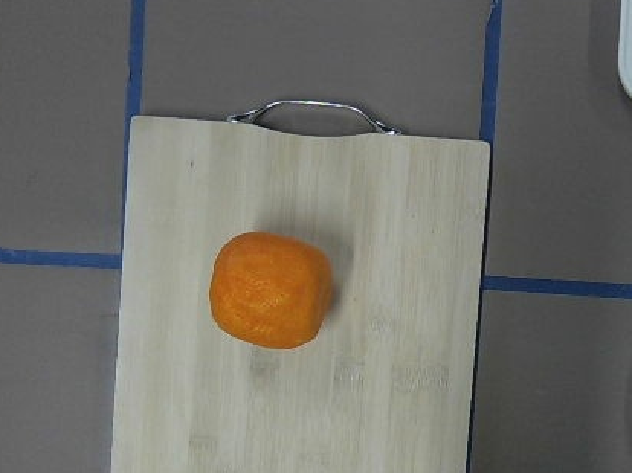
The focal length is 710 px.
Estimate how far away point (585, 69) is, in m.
0.480
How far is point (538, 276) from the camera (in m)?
0.488
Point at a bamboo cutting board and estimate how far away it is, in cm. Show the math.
Location: (347, 426)
Opposite edges: (118, 357), (470, 384)
Size in the image = sqrt((470 - 118)^2 + (384 - 357)^2) = 353 px
True size ≈ 24.1 cm
Distance = focal length * true size / size in the image = 710 * 24.1 / 353 = 48.5 cm
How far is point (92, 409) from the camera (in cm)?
49.5
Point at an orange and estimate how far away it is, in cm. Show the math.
Location: (272, 281)
Opposite edges: (212, 279), (329, 302)
Size in the image = sqrt((329 - 212)^2 + (302 - 279)^2) = 119 px
True size ≈ 7.0 cm
Distance = focal length * true size / size in the image = 710 * 7.0 / 119 = 41.8 cm
